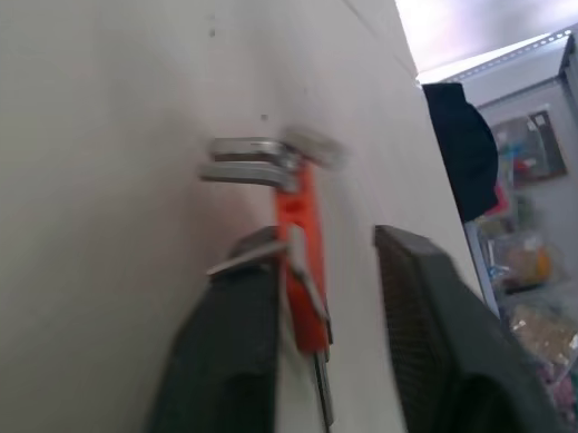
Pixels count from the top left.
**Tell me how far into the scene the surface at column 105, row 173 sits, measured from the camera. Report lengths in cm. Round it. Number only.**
8

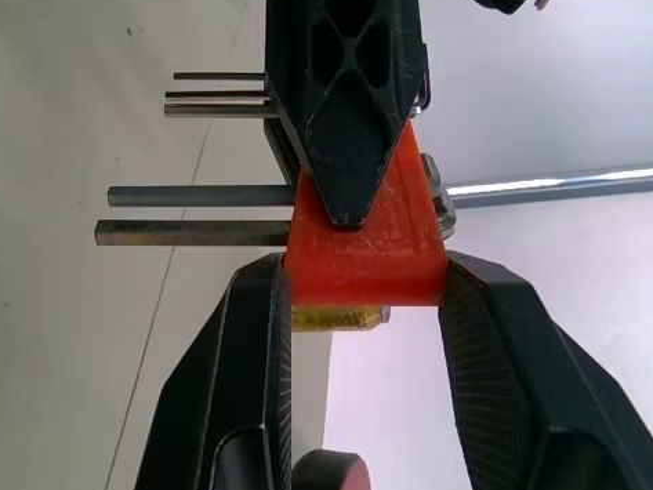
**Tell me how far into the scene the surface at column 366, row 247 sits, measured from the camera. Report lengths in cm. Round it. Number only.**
9

